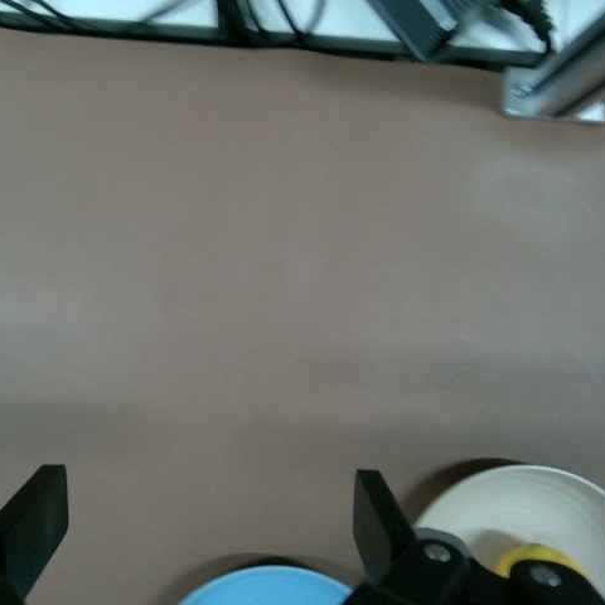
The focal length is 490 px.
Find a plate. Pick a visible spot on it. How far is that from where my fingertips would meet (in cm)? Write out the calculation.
Where the fingertips would meet: pixel (211, 492), depth: about 16.4 cm
Plate: pixel (267, 585), depth: about 35.9 cm
Forward = object depth - fingertip depth = 35.9 - 16.4 = 19.5 cm
Right of the fingertips: about 2.9 cm
Down from the fingertips: about 14.3 cm
Straight-line distance = sqrt(forward^2 + right^2 + down^2) = sqrt(19.5^2 + 2.9^2 + 14.3^2) = 24.4 cm
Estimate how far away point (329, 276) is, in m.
0.393
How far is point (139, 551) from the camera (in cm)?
37.3
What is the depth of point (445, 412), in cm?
38.6
